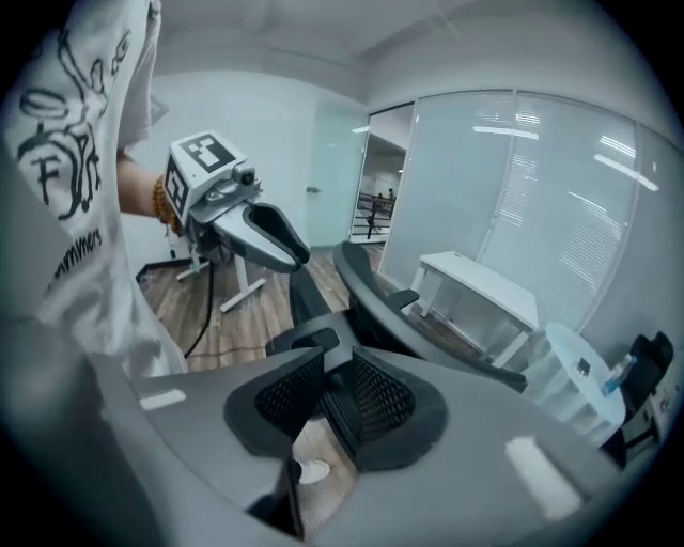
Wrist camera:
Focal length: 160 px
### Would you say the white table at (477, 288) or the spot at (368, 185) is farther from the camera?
The spot at (368, 185) is farther.

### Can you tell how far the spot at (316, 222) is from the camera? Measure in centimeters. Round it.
Somewhere near 279 centimeters.

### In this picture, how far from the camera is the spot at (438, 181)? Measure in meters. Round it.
Around 1.53 meters.

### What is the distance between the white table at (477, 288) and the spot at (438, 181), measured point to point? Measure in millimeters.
It's about 1360 millimeters.

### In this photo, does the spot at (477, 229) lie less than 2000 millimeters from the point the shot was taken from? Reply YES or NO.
YES

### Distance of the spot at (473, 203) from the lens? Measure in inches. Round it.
That's 50 inches.

